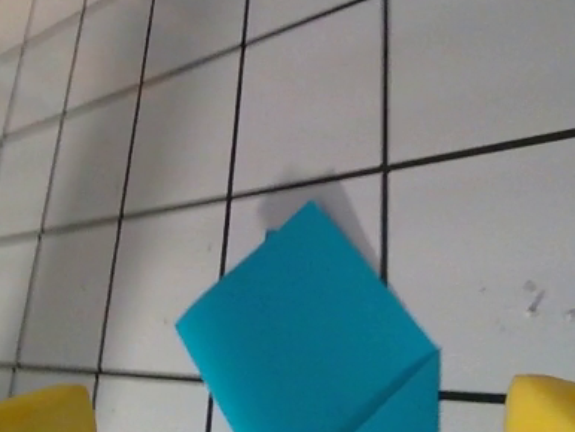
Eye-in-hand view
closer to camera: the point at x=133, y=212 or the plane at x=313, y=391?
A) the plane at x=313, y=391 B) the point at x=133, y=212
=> A) the plane at x=313, y=391
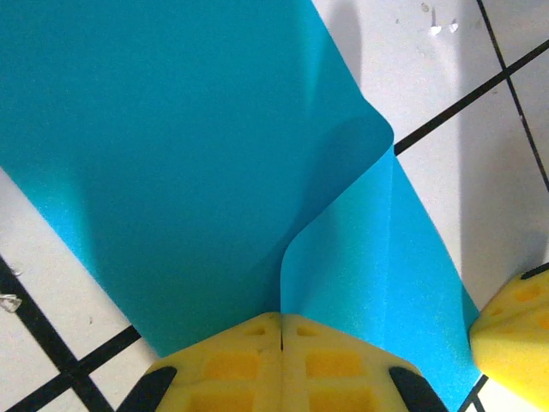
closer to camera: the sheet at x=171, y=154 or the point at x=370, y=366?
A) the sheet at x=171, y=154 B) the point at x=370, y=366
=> B) the point at x=370, y=366
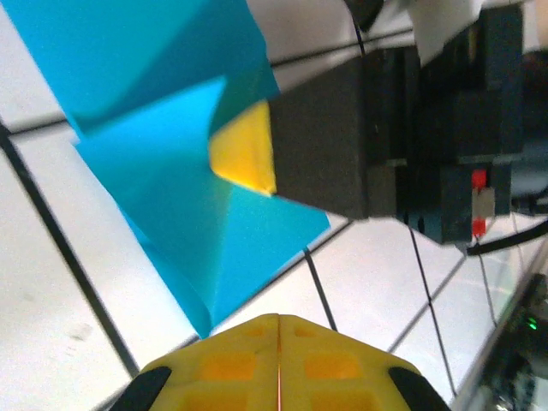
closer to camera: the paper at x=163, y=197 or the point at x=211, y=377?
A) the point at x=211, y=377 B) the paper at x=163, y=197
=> A) the point at x=211, y=377
